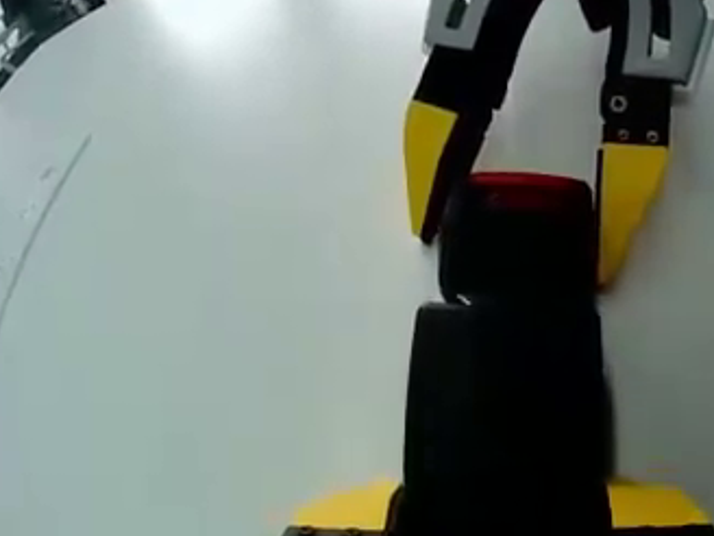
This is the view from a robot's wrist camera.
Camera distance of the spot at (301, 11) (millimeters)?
319 millimeters.
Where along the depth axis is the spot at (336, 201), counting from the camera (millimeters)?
192 millimeters.
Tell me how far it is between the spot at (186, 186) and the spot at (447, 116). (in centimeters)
14.8 centimeters.
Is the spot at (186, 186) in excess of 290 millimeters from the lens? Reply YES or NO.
NO.
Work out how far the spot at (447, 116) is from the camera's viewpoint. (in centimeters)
14.6 centimeters.
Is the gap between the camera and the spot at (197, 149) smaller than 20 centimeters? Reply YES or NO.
NO.
